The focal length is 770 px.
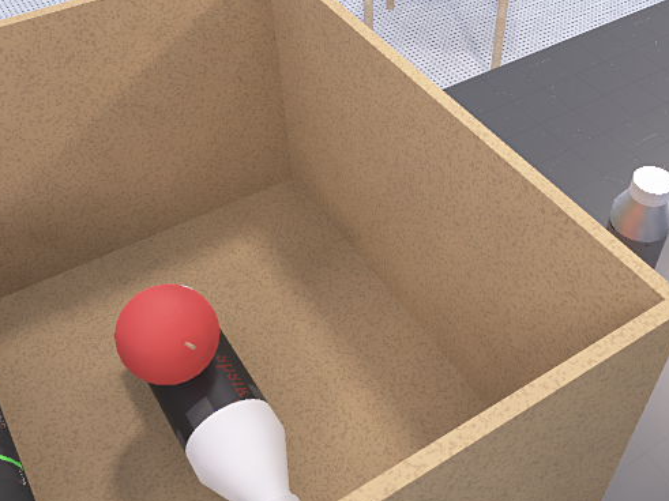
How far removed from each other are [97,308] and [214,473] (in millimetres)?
208

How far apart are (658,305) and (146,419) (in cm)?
36.7

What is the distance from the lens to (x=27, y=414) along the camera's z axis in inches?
22.19

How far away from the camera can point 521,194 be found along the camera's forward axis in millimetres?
398

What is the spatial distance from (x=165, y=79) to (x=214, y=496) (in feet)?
0.984

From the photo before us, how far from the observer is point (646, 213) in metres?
0.553

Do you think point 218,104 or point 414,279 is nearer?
point 414,279

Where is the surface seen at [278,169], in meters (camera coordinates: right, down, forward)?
(-0.050, -0.073, 0.704)

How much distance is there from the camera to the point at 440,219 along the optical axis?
0.491m

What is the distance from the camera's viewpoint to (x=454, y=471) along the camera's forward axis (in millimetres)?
298

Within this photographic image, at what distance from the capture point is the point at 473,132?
16.31 inches

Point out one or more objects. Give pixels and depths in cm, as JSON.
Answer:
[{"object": "bottle", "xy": [643, 214], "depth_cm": 55.4}]

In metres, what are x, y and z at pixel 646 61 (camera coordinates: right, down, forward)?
(0.346, -0.210, 0.830)

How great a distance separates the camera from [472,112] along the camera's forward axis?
781 millimetres

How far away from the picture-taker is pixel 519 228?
41.2cm

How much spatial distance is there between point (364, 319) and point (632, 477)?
22.6 centimetres
